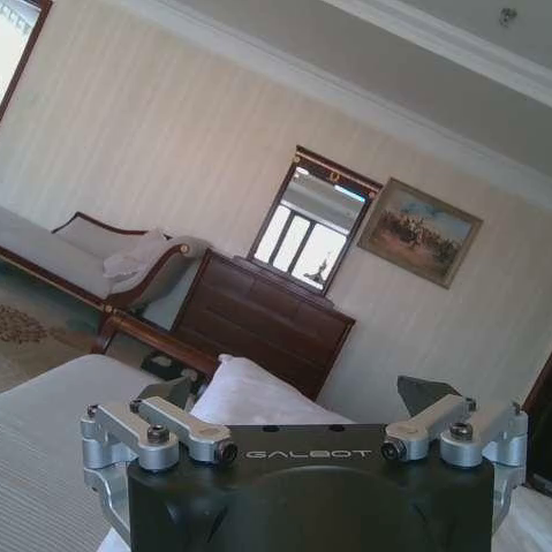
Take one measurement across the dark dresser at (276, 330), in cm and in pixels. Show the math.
Physical size ≈ 113.0 cm
Edge pixels: (190, 288), (334, 358)
Apparent size = √((334 − 190)² + (358 − 288)²) = 160 px
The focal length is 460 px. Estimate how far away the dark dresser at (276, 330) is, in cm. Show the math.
Depth = focal length × physical size ÷ apparent size = 460 × 113.0 ÷ 160 = 324.9 cm
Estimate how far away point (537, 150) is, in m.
3.145
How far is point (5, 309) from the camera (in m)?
2.761
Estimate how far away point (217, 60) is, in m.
3.617
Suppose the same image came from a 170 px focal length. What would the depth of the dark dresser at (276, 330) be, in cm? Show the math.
Depth = focal length × physical size ÷ apparent size = 170 × 113.0 ÷ 160 = 120.1 cm
